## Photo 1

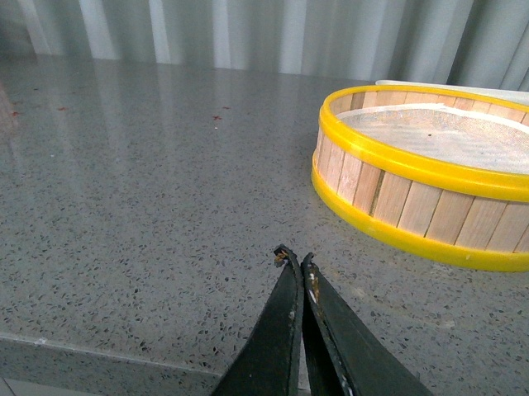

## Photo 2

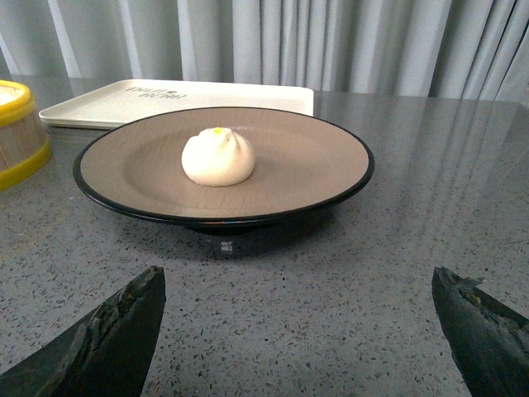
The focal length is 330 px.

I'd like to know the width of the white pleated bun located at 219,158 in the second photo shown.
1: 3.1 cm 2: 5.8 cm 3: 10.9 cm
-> 2
